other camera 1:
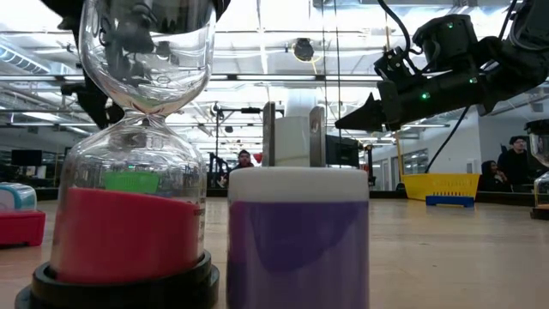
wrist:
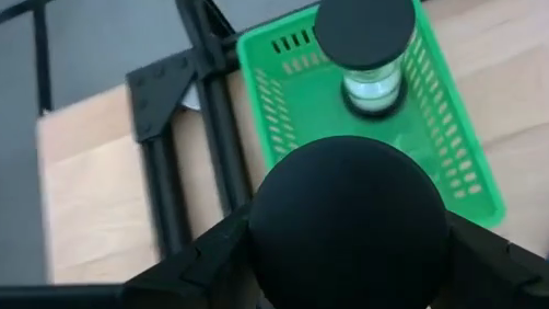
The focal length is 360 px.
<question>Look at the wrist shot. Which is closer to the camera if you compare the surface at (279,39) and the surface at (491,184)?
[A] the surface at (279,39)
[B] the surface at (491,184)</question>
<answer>B</answer>
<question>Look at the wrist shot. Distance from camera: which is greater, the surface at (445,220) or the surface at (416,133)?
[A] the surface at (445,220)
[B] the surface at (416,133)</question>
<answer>B</answer>
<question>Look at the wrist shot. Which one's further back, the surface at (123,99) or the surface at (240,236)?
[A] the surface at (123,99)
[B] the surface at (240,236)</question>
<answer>A</answer>
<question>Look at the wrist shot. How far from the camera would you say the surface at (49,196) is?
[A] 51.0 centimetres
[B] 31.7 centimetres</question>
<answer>B</answer>
